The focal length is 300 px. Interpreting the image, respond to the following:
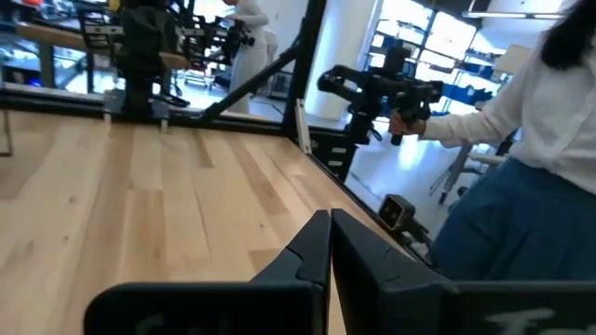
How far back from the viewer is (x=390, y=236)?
474 mm

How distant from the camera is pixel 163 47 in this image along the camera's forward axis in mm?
460

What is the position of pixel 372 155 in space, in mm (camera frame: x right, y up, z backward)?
(889, 184, -3784)

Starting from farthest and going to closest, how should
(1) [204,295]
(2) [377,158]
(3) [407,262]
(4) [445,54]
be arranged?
(4) [445,54] → (2) [377,158] → (3) [407,262] → (1) [204,295]

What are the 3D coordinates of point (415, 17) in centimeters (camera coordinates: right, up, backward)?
(172.8, 231.2, -450.8)

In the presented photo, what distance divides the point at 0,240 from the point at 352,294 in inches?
14.48

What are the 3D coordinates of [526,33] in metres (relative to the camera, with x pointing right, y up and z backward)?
(3.238, 1.962, -4.282)

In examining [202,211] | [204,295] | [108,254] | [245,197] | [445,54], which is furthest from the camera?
[445,54]

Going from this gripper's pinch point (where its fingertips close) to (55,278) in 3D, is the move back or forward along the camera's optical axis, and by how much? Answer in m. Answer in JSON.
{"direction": "forward", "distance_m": 0.154}

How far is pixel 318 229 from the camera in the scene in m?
0.09

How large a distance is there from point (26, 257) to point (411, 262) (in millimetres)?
353

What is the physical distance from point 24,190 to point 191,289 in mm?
457

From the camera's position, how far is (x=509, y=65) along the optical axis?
7.550 feet

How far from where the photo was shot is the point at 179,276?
0.30 metres

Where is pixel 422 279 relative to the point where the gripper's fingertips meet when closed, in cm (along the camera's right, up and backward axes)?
(1.3, -0.2, 5.1)

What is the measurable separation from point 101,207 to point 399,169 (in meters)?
3.48

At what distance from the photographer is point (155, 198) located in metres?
0.41

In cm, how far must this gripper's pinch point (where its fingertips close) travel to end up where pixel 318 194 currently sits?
44.6

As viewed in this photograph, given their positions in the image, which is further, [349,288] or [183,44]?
[183,44]

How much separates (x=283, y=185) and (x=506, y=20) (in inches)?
215.85

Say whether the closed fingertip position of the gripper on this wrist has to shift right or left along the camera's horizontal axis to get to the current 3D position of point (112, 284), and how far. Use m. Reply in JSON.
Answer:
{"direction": "left", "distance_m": 0.183}

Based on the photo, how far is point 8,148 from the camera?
0.43 metres

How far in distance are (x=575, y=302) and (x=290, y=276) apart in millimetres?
43

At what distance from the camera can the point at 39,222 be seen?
319mm

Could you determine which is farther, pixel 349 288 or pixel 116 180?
pixel 116 180

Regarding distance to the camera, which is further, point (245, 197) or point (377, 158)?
point (377, 158)

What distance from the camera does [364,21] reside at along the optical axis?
13.451 feet
